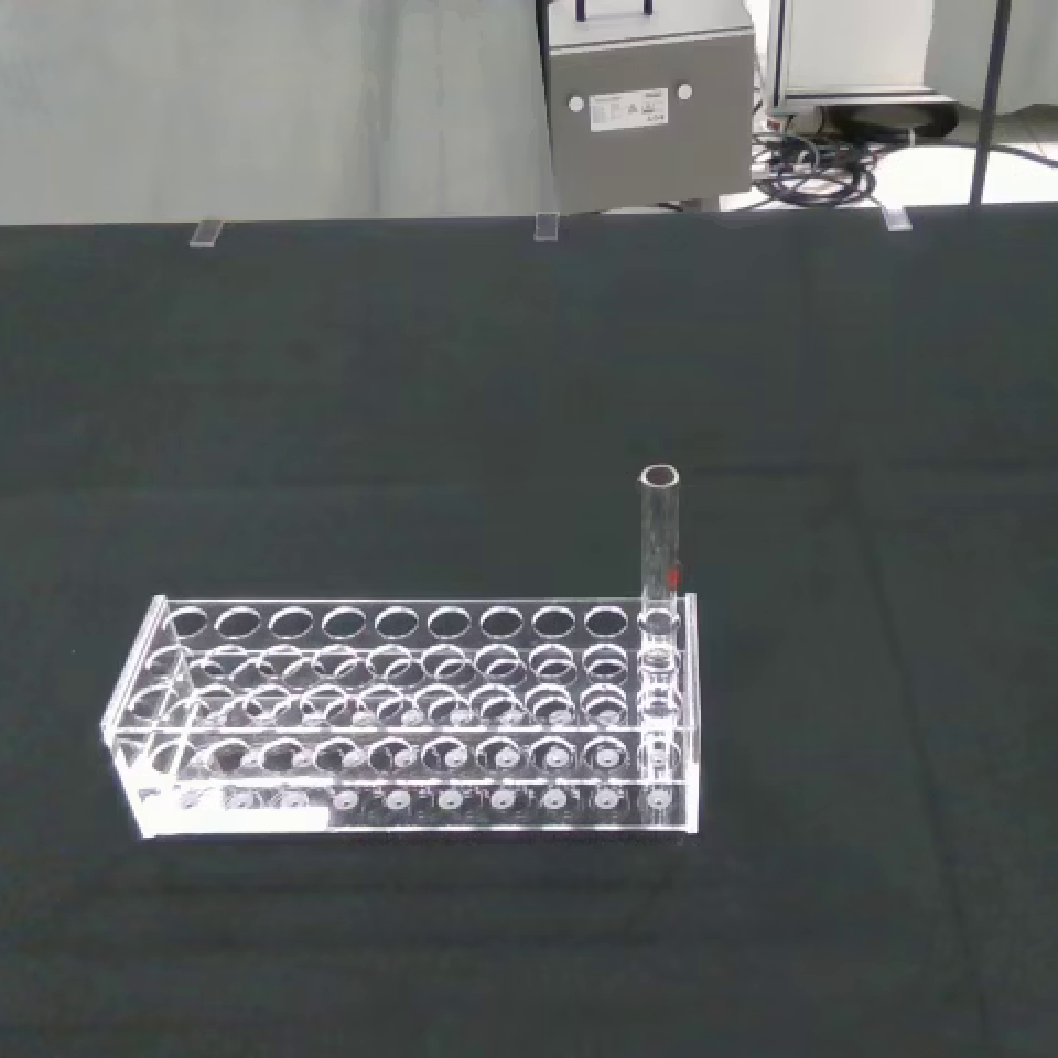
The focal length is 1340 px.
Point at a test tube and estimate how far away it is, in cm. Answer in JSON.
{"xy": [660, 563], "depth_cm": 57.7}
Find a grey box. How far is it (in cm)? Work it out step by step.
Pixel: (651, 100)
Edges: (549, 106), (750, 106)
Size in the image = 750 - 549 = 201 px
True size ≈ 27.0 cm
Depth = focal length × true size / size in the image = 1340 × 27.0 / 201 = 180.0 cm
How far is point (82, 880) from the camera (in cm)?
58.9
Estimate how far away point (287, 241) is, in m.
1.02
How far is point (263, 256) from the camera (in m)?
1.01
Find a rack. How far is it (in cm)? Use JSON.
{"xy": [408, 719], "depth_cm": 64.3}
